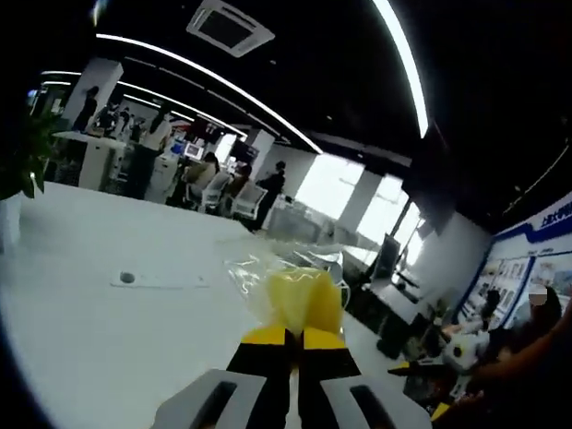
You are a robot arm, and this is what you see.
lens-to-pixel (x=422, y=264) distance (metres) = 3.15
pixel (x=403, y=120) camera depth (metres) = 2.29
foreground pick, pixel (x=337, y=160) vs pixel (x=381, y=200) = pixel (x=381, y=200)
